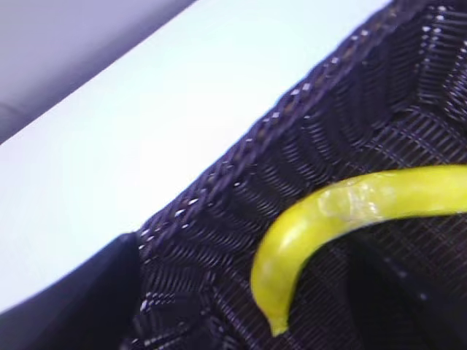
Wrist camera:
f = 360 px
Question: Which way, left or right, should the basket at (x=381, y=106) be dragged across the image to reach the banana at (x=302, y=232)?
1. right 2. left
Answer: 2

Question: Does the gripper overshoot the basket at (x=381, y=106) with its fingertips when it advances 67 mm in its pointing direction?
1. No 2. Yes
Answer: 1

